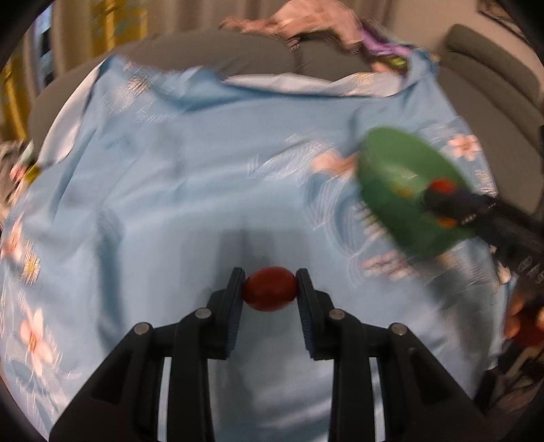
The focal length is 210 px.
the tomato at (x=442, y=187) depth estimate	11 cm
camera depth of the small dark red fruit at (x=270, y=289)	10 cm
larger camera distance point (x=121, y=186) or point (x=412, y=176)	Point (x=412, y=176)
the tomato at (x=442, y=187) / point (x=293, y=117) distance	35 cm
shallower of point (x=150, y=273) and the bowl at (x=391, y=163)	Point (x=150, y=273)
point (x=427, y=115) vs point (x=260, y=380) farther	Point (x=427, y=115)
range to point (x=293, y=117)	39 cm
point (x=170, y=227) camera depth	21 cm
